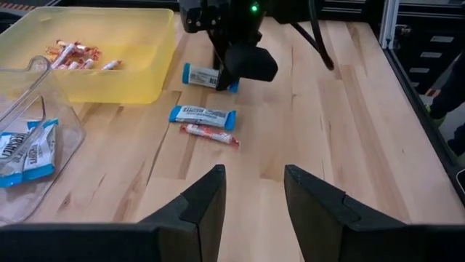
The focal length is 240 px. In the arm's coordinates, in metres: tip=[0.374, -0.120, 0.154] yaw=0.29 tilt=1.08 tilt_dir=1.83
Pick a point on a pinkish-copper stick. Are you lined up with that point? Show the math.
Pinkish-copper stick: at (211, 136)
Going straight down, the gripper lands at: (238, 261)
Error right in the image: about -0.035 m
Error up in the image: about 0.148 m
Image right, in the arm's axes = (cos(yaw), sin(yaw)) = (cos(0.29), sin(0.29)) = (0.958, 0.286)
Image up, in the arm's axes = (-sin(yaw), cos(yaw)) = (-0.286, 0.958)
Move = error right * image right + error up * image up = -0.035 * (0.958, 0.286) + 0.148 * (-0.286, 0.958) = (-0.076, 0.132) m
Target = tip + move = (0.374, -0.120) + (-0.076, 0.132) = (0.298, 0.012) m
Distance to move = sqrt((-0.076)^2 + 0.132^2) = 0.152 m
Lined up (within 0.02 m)? 0.152 >= 0.02, so no
